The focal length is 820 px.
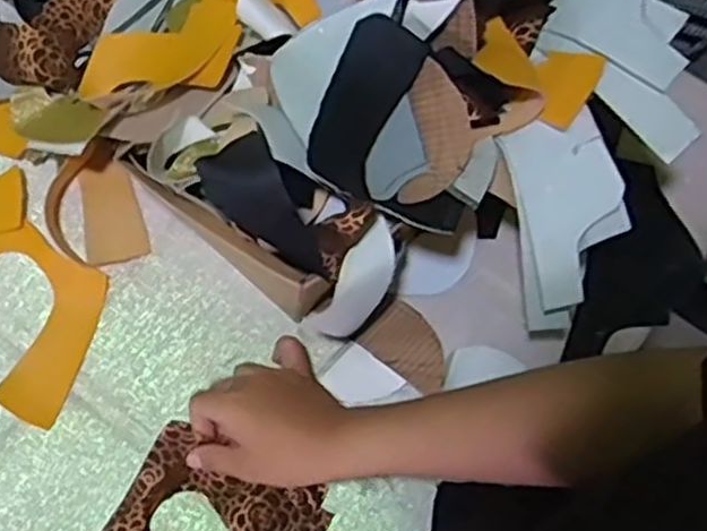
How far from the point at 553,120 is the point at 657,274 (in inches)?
6.52

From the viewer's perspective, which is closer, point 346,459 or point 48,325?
point 346,459

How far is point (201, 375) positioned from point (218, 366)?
0.01 m

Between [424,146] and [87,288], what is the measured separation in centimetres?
27.8

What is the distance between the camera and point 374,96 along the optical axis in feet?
1.75

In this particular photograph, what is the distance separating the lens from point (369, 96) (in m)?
0.54

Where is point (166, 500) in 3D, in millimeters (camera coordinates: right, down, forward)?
(-134, 170, 576)

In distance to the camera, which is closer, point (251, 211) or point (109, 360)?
point (251, 211)

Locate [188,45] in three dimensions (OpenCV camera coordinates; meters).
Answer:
(-0.120, -0.159, 0.588)

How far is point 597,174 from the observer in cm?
54.7

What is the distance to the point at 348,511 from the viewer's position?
58.7 cm

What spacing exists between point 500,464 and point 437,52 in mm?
264

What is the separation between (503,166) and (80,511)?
380 millimetres

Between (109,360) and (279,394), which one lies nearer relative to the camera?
(279,394)

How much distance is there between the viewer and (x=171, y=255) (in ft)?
2.08

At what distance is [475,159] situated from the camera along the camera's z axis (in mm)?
548

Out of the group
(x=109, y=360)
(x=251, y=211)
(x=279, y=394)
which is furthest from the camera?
(x=109, y=360)

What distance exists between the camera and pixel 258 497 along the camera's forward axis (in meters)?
0.56

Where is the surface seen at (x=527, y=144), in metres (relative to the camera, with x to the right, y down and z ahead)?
(0.113, -0.079, 0.556)

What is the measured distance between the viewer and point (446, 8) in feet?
1.75

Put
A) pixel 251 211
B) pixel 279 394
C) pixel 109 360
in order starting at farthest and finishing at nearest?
pixel 109 360, pixel 279 394, pixel 251 211

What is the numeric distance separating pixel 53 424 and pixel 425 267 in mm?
306

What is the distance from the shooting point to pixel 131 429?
59.1 centimetres
